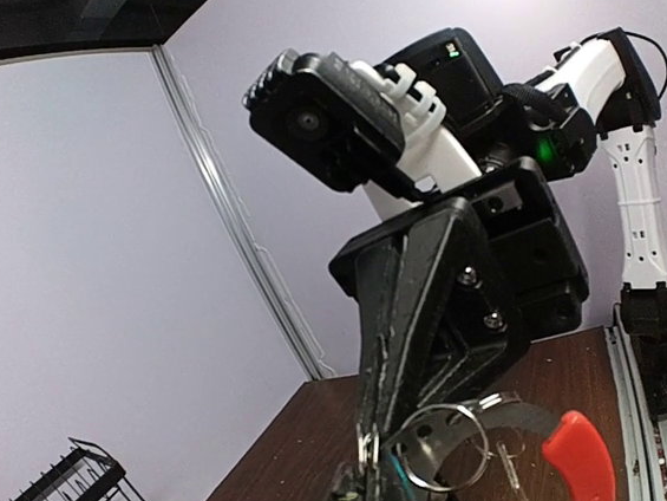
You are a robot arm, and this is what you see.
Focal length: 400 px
[request] Looking at this photo, what's the depth of the spot at <129, 76>?
[reply] Around 80.9 cm
[request] The spot at <283, 131> closer than 30 cm to the lens?
[reply] Yes
[request] Can you tell if the spot at <157, 59> is closer to the camera than the spot at <371, 233>?
[reply] No
[request] Guess how far the spot at <257, 182> is from the lens.
[reply] Around 88.6 cm
[request] Along the viewing direction, how far away is the spot at <150, 187>?
[reply] Around 79.2 cm
